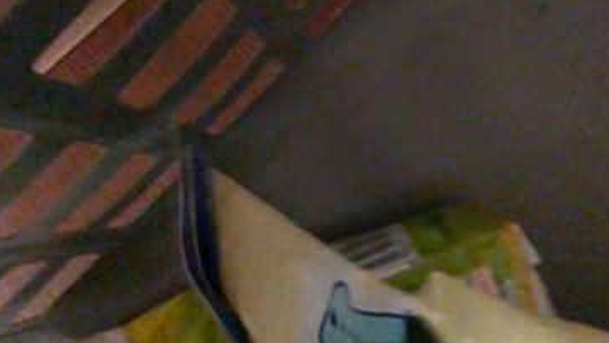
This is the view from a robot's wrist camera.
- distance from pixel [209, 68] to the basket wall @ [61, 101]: 0.04 metres.
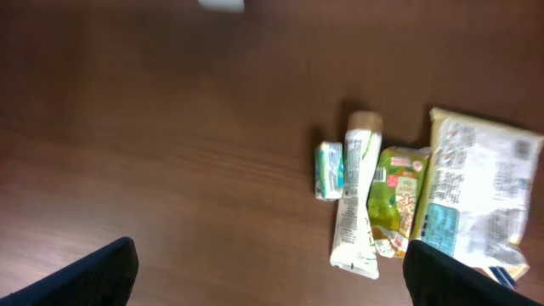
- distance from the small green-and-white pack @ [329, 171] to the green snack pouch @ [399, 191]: 0.09 metres.
